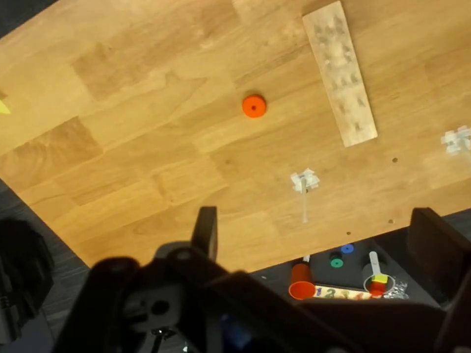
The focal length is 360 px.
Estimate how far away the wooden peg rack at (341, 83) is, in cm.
50.2
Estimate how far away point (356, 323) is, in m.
0.09
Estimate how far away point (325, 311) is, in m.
0.09
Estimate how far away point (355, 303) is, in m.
0.10
